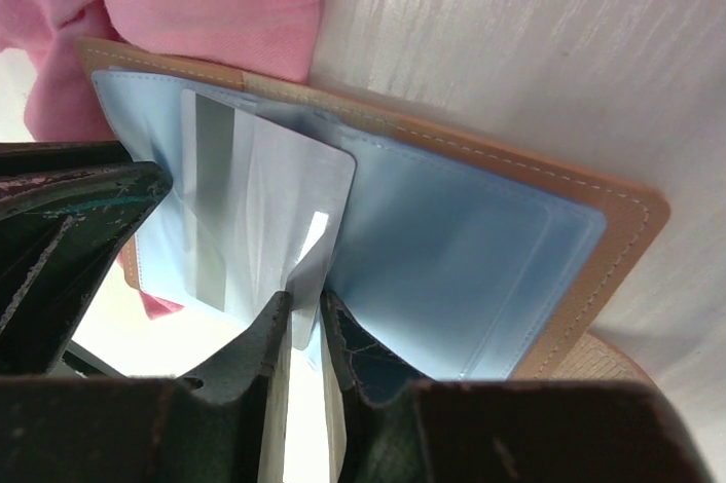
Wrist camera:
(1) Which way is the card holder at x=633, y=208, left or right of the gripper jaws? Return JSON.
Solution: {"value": "right"}
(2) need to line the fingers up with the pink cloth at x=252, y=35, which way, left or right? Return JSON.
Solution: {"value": "left"}
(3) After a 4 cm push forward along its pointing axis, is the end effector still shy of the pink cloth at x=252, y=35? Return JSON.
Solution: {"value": false}
